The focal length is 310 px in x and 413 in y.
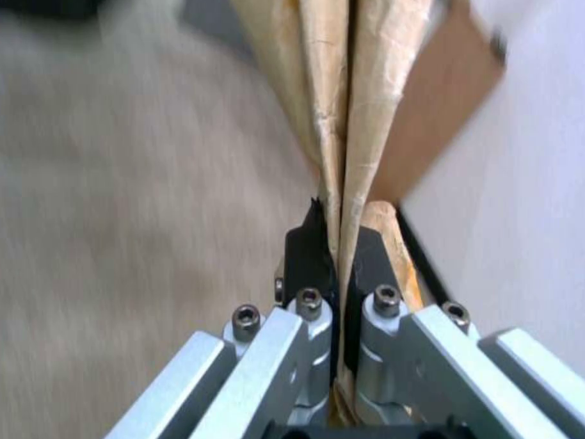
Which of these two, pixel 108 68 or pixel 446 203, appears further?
pixel 446 203

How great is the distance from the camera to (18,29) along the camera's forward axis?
18.61 inches

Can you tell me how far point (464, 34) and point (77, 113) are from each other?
0.741 meters

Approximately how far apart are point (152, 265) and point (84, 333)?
3.87 inches

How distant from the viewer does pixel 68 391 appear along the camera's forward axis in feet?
0.932

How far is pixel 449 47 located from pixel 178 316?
67.7 cm

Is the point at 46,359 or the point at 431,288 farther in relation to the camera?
the point at 431,288

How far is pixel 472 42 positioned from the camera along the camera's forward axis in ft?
2.273

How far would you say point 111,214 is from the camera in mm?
404

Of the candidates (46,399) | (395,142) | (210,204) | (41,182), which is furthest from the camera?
(395,142)

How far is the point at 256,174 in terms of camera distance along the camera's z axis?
2.111 ft

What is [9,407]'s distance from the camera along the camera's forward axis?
258mm

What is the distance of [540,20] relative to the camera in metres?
0.748

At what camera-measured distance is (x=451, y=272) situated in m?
0.855

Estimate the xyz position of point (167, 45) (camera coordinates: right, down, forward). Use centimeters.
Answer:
(-27.7, -28.9, 69.7)

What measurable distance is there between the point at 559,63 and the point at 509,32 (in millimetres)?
137

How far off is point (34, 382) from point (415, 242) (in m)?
0.898

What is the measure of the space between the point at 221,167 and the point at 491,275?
696 mm

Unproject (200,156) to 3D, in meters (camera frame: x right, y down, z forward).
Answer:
(-0.166, -0.085, 0.566)

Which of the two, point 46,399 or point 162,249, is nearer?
point 46,399

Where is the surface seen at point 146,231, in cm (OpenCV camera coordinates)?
(-19.5, 1.2, 42.0)

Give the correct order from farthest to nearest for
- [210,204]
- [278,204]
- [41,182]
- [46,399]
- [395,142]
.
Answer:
[395,142] → [278,204] → [210,204] → [41,182] → [46,399]

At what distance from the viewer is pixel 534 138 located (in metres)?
0.735
